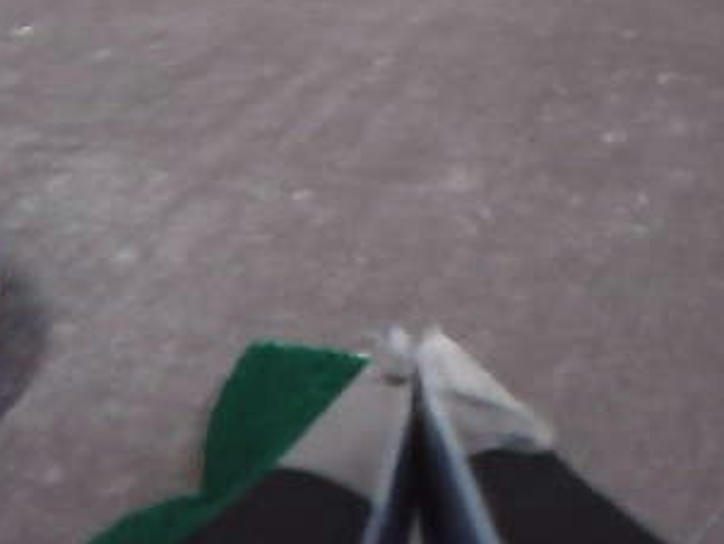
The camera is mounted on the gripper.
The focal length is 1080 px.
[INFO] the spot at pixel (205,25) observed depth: 727 millimetres
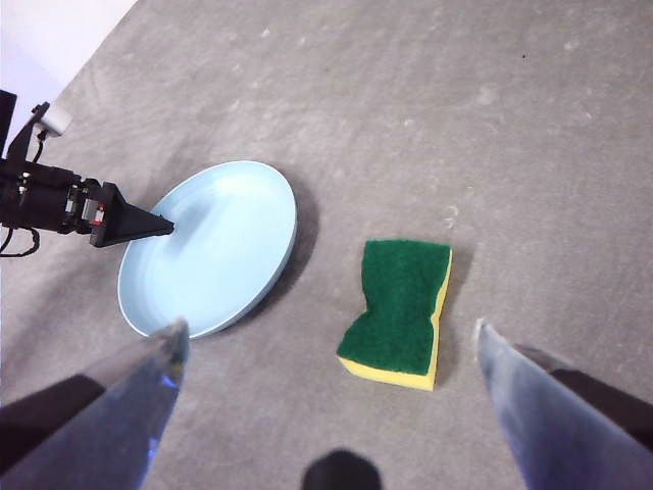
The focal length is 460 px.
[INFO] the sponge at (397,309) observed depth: 322 millimetres
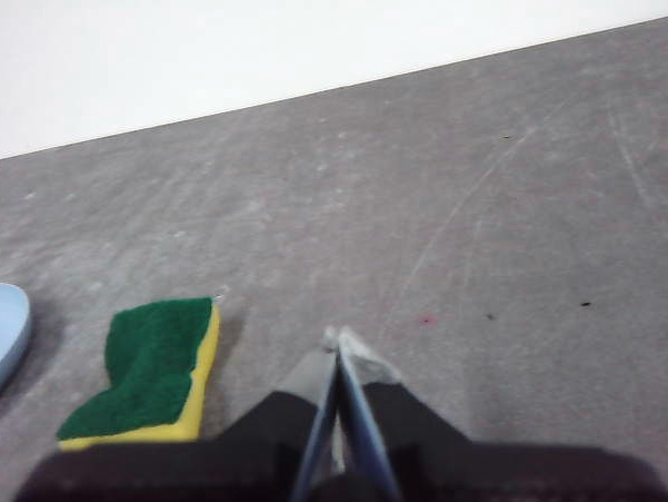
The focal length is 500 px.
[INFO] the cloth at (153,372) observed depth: 277 millimetres
